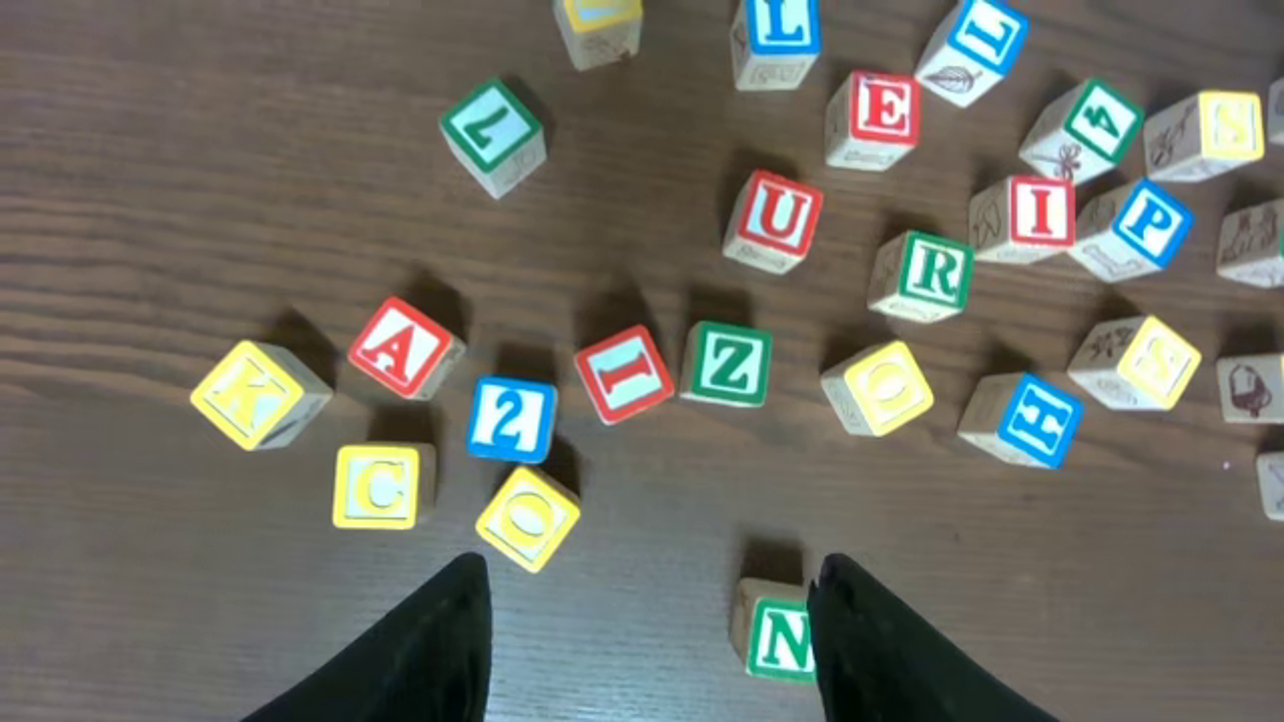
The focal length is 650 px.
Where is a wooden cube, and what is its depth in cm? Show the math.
Location: (871, 117)
Endpoints: (872, 73), (872, 169)
Size in pixels = 169 - 73 = 96 px
Real size ~ 4.0 cm
Depth = focal length * real size / size in pixels = 650 * 4.0 / 96 = 27.1 cm
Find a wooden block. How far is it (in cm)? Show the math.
Location: (528, 520)
Endpoints: (503, 553), (555, 482)
Size in pixels = sqrt((555 - 503)**2 + (553 - 482)**2) = 88 px
Real size ~ 3.2 cm
Depth = focal length * real size / size in pixels = 650 * 3.2 / 88 = 23.6 cm
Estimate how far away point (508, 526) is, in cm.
24.3
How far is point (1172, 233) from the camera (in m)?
0.279
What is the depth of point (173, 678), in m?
0.256
